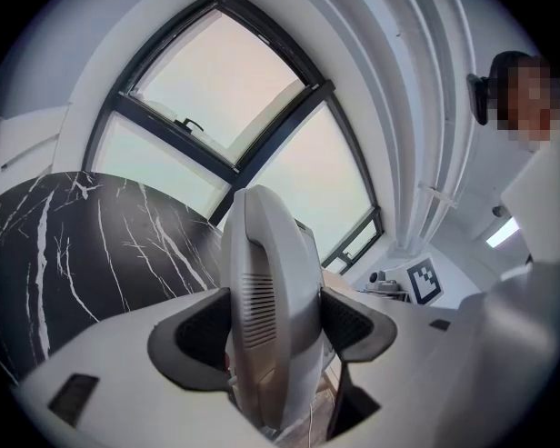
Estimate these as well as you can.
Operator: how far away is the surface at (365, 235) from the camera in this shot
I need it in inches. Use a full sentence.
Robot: Seen from the camera, the surface at (365, 235) lies at a depth of 82.4 inches.
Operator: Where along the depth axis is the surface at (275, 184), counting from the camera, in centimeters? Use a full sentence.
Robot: The surface at (275, 184) sits 100.5 centimeters from the camera.
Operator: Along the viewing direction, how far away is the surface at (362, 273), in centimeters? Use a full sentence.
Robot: Relative to the camera, the surface at (362, 273) sits at a depth of 216.8 centimeters.
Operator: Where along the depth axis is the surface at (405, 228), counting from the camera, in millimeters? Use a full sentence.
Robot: The camera is separated from the surface at (405, 228) by 1901 millimeters.
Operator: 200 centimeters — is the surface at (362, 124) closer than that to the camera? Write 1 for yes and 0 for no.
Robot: 1
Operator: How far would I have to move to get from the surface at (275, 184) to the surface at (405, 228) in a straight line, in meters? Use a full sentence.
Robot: The straight-line distance between the surface at (275, 184) and the surface at (405, 228) is 2.403 meters.
